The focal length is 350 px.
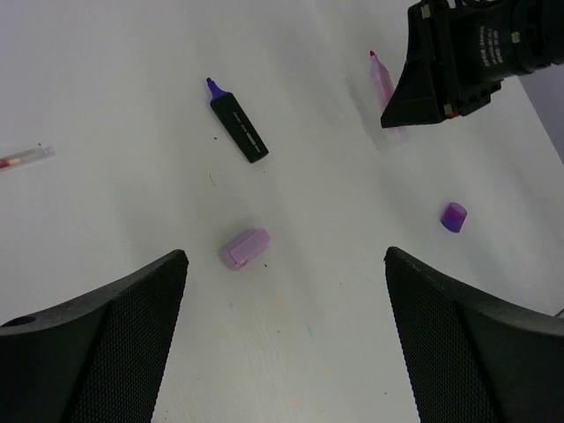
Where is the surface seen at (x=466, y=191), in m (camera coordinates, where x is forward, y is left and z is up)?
(0.466, -0.244, 0.029)

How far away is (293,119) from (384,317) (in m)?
0.24

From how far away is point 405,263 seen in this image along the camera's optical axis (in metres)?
0.12

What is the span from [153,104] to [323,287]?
24.6 cm

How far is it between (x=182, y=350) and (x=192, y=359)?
12 mm

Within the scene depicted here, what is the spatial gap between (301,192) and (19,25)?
0.30 m

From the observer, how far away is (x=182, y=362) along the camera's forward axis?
28.3 centimetres

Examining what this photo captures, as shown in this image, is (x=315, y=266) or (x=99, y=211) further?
(x=315, y=266)

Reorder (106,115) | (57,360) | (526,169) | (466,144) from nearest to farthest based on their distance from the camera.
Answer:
(57,360) < (106,115) < (466,144) < (526,169)

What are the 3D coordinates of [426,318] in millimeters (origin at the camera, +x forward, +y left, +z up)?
(104, -42, -32)

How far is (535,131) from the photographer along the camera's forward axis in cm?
57.0

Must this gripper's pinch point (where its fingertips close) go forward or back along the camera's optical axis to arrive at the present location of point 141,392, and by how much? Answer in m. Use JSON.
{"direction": "back", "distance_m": 0.045}

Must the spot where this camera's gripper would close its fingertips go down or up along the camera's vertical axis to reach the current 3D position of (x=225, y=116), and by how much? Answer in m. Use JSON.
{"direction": "up", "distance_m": 0.115}

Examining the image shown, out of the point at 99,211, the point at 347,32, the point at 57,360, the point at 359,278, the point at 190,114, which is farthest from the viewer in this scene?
the point at 347,32

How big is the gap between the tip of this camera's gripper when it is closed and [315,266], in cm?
20.8

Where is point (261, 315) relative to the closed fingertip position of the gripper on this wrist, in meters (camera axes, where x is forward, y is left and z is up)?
(0.169, 0.022, -0.076)

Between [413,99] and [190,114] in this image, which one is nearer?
[413,99]

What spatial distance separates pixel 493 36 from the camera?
0.25 m

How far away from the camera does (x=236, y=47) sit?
389mm

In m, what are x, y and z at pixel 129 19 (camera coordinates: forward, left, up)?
(0.348, 0.160, 0.197)

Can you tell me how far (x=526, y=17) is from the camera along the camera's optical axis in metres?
0.23

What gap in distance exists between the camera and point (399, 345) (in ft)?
1.19

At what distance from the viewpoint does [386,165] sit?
0.42 metres

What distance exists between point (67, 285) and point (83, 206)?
6.5cm

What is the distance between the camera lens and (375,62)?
0.44 metres

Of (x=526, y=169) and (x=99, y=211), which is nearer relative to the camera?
(x=99, y=211)

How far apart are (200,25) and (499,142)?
456mm
